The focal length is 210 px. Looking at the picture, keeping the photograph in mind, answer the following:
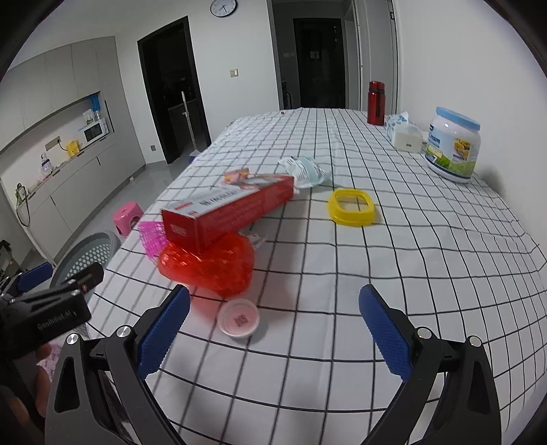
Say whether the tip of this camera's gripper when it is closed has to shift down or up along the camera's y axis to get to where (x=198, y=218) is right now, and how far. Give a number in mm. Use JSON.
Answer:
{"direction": "up", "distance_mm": 48}

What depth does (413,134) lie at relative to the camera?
1.437ft

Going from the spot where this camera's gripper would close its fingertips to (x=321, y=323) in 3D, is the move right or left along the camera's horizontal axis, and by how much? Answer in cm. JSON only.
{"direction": "right", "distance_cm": 4.3}

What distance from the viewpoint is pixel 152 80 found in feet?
6.26

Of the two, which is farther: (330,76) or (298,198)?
(330,76)

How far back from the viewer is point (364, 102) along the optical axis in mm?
1856

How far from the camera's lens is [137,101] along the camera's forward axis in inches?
79.69

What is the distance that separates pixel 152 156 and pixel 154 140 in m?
0.29

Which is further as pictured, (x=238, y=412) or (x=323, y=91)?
(x=323, y=91)

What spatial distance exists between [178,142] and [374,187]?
10.990 ft

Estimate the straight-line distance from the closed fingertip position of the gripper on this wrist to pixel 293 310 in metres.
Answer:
0.08

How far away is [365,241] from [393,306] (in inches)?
3.77

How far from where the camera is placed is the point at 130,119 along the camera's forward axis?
2.18 m

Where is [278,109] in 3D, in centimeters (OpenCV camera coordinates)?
(4.1, -135.4, 200.9)

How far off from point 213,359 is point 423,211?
35.8 centimetres

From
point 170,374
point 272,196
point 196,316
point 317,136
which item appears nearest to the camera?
point 170,374

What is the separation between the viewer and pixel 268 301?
0.20 m

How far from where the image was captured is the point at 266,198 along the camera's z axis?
0.26 meters

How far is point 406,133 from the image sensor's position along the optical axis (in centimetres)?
44.4

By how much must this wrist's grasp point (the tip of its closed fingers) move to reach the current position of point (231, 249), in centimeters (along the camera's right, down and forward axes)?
(-3.7, -2.3, 4.3)

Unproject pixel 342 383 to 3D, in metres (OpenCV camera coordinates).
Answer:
(0.056, 0.124, 0.135)

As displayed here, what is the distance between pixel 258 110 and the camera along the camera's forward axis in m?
2.06

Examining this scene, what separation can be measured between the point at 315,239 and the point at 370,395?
19.2cm

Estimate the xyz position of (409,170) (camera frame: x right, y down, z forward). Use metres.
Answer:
(0.301, -0.140, 0.387)

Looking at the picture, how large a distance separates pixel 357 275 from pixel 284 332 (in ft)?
0.33

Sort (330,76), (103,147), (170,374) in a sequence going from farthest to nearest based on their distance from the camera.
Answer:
(330,76) > (103,147) > (170,374)

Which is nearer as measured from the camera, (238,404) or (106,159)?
(238,404)
